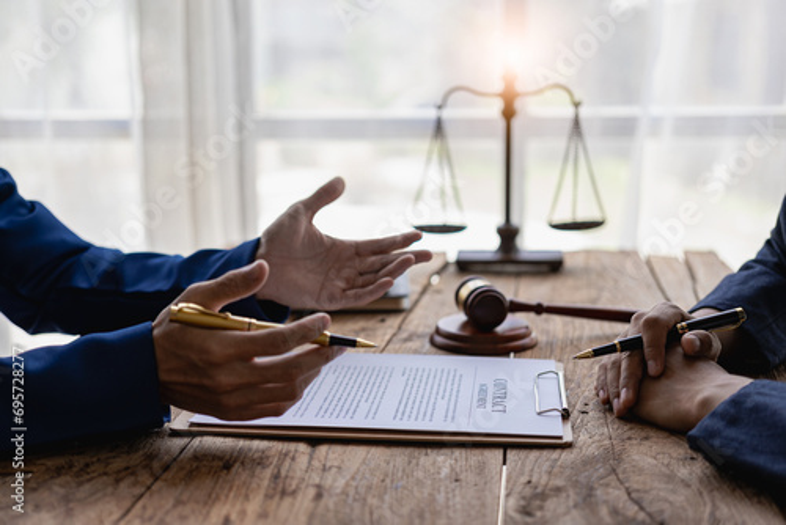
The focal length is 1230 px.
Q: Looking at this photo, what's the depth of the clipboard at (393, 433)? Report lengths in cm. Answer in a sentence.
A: The clipboard at (393, 433) is at a depth of 89.1 cm.
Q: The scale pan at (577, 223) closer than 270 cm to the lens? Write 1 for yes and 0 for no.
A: 1
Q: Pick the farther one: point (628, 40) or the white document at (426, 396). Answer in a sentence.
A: In terms of distance to the camera, between point (628, 40) and the white document at (426, 396) the larger belongs to point (628, 40).
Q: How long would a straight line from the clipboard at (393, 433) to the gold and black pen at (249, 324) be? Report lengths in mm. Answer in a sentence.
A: The distance of the clipboard at (393, 433) from the gold and black pen at (249, 324) is about 133 mm.
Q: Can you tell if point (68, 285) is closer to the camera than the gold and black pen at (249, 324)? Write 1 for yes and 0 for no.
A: 0
